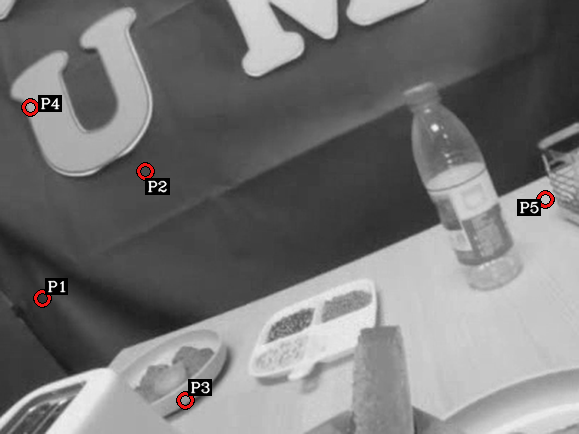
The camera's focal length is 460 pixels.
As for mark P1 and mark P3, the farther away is mark P1.
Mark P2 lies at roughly 86.8 cm from the camera.
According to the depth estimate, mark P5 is 55.0 cm from the camera.
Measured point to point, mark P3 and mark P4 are 76.6 cm apart.
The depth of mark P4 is 86.2 cm.
